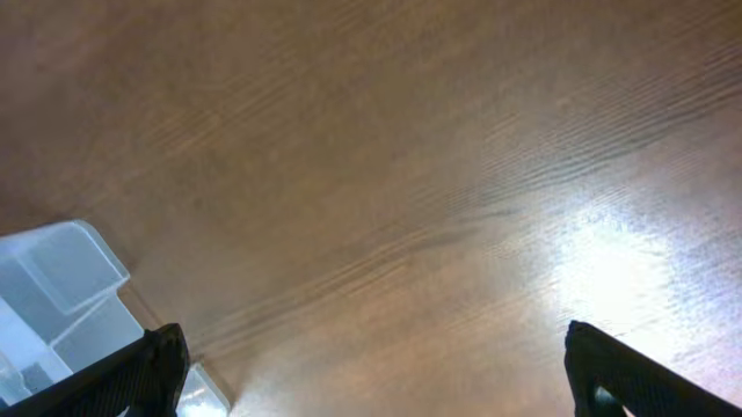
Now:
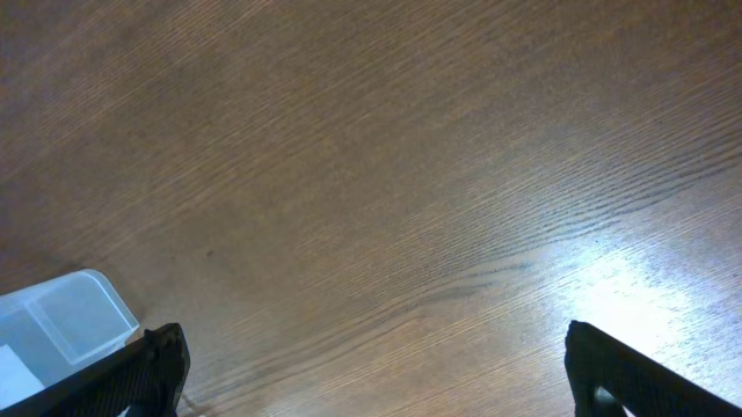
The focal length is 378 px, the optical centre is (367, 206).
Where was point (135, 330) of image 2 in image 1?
[126, 280]
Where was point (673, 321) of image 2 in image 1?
[654, 265]
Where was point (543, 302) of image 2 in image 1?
[529, 248]
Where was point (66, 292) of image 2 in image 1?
[55, 243]
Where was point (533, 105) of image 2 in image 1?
[522, 46]
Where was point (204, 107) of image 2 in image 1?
[186, 50]
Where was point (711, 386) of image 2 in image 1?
[689, 327]
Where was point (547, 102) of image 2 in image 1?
[537, 42]
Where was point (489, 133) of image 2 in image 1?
[477, 75]
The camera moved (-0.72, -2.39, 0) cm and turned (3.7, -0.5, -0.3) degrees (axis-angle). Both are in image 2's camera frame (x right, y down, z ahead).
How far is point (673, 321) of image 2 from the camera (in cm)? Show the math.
Match in image 1: (654, 265)
Lens distortion: small
Without the rotation = (654, 265) rotated by (-3.7, 0.5, 0.3) degrees = (662, 292)
Disparity in y = 292 − 321 = -29 px
Pixels from centre = 292 − 206 = 86 px
Depth = (focal length × move down − pixels from centre × move ahead) / disparity = (378 × (-2.39) − 86 × 0) / (-29) = (-903.42 − 0) / (-29) = -903.42 / (-29) = 31.2 cm
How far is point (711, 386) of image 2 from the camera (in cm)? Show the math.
Match in image 1: (689, 327)
Lens distortion: small
Without the rotation = (689, 327) rotated by (-3.7, 0.5, 0.3) degrees = (702, 357)
Disparity in y = 357 − 386 = -29 px
Pixels from centre = 357 − 206 = 151 px
Depth = (focal length × move down − pixels from centre × move ahead) / disparity = (378 × (-2.39) − 151 × 0) / (-29) = (-903.42 − 0) / (-29) = -903.42 / (-29) = 31.2 cm
